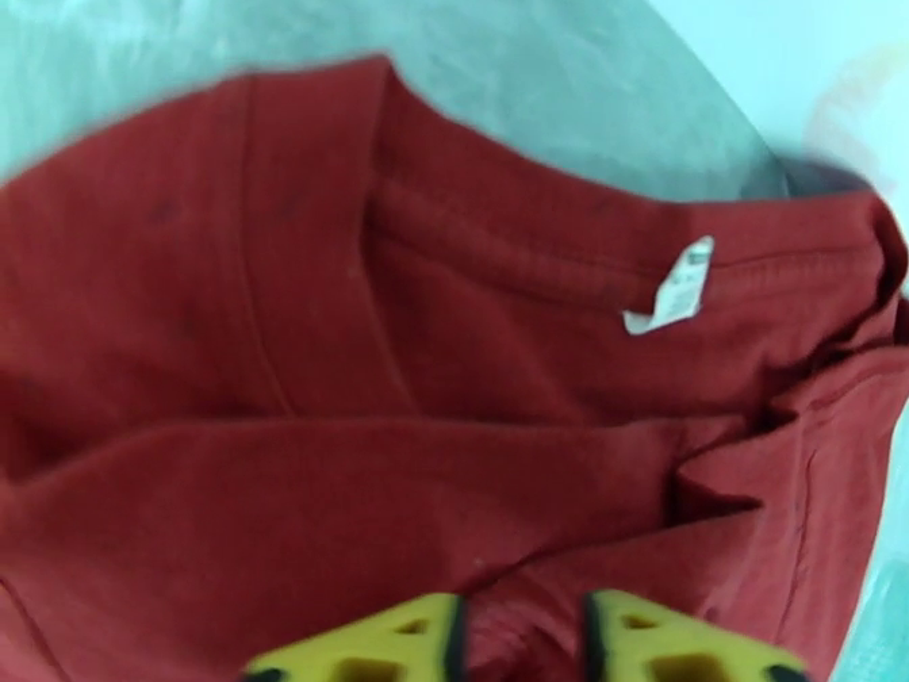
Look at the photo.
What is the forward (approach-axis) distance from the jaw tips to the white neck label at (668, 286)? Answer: 6.4 cm
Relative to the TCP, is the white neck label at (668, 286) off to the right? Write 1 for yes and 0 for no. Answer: 1
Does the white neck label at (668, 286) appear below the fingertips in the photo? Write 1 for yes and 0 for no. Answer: 0
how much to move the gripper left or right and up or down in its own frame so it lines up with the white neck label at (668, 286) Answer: right: 3.2 cm; up: 3.4 cm
